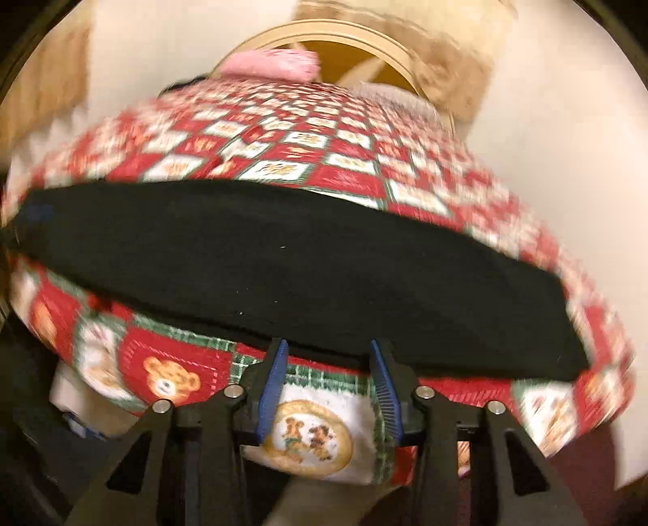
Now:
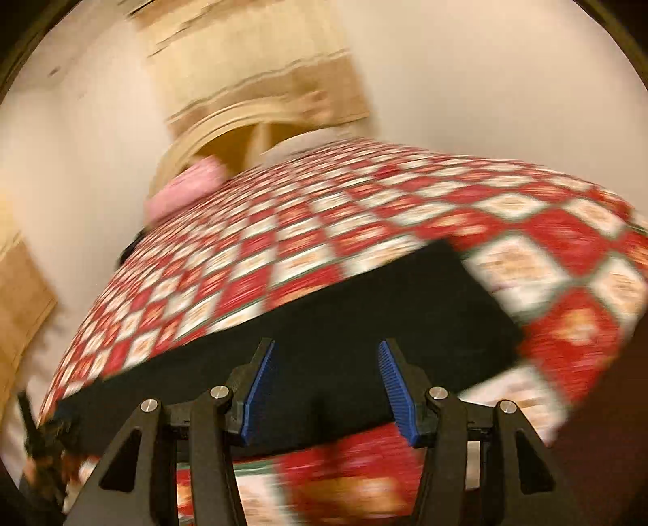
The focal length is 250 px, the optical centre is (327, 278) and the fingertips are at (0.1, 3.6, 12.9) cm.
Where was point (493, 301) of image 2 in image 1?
[576, 336]
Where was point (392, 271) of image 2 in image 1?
[508, 264]
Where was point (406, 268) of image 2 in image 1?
[519, 270]
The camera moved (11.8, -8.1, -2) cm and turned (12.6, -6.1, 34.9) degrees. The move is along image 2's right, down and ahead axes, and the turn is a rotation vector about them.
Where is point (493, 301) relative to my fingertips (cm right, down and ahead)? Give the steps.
In image 1: (576, 336)
Lens distortion: too large to triangulate
Depth ≈ 15.5 cm
Right of the camera ≈ 12.3 cm
Down from the camera ≈ 1.7 cm
From the fingertips = (right, down, depth) - fingertips = (12.3, 1.7, 15.5) - (0.1, 3.6, 12.9) = (12.2, -1.9, 2.6) cm
Between the fingers? no
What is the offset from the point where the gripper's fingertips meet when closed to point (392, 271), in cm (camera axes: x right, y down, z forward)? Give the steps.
In image 1: (508, 264)
Lens distortion: too large to triangulate
Depth ≈ 21.8 cm
Right of the camera = (x - centre x) * depth / focal length = (392 - 327) * 21.8 / 250 = 5.7 cm
Down from the camera = (y - centre y) * depth / focal length = (271 - 278) * 21.8 / 250 = -0.6 cm
From the fingertips = (right, down, depth) - fingertips = (5.7, -0.6, 21.8) - (0.1, 3.6, 12.9) = (5.6, -4.2, 8.9) cm
Between the fingers? no
